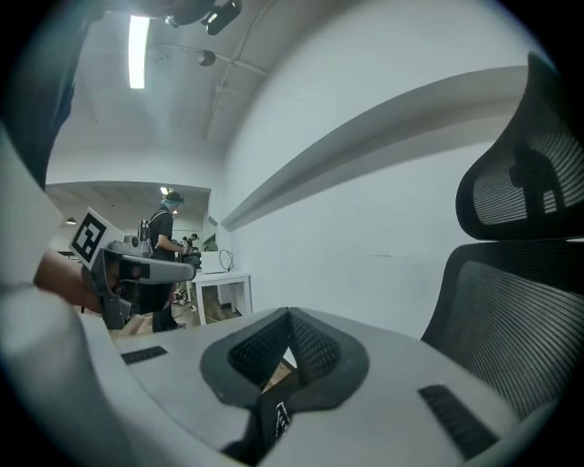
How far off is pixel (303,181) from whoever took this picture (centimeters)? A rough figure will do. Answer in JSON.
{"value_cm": 79}
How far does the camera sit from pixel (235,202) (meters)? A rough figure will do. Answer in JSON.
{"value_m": 1.35}
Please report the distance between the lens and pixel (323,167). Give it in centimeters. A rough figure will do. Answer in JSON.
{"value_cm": 67}
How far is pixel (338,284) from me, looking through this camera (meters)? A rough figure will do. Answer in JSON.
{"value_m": 0.59}
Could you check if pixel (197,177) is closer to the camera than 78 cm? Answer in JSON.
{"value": false}
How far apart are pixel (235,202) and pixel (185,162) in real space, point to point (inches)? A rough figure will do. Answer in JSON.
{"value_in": 57}
